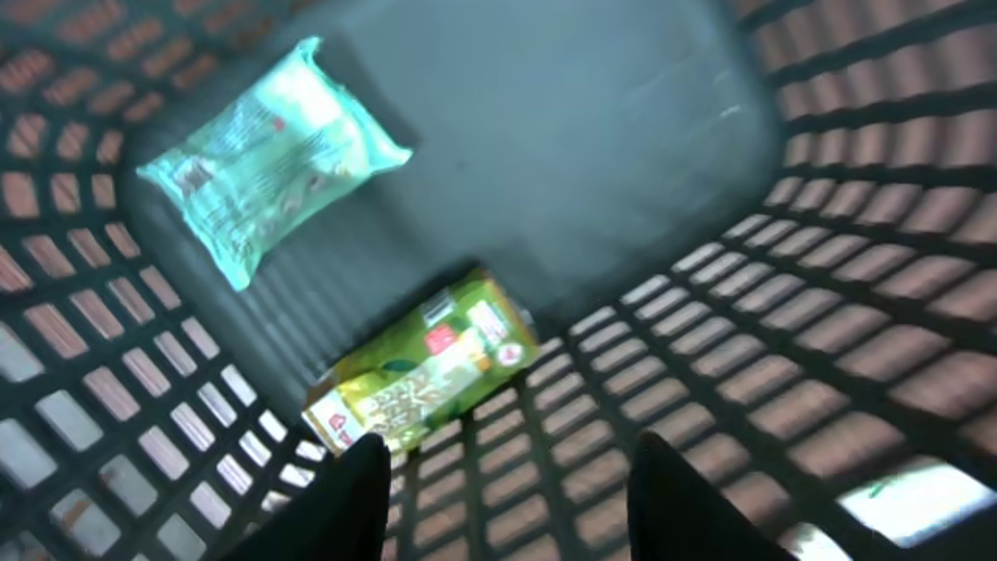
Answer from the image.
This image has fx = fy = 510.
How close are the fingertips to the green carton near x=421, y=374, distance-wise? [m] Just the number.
0.189
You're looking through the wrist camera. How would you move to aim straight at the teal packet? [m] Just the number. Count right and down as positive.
[-0.119, -0.014]
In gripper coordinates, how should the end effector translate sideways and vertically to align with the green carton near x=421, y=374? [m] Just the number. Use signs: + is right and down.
[-0.043, 0.096]
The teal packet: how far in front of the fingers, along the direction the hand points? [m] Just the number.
0.198
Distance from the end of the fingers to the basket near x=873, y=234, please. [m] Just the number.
0.213
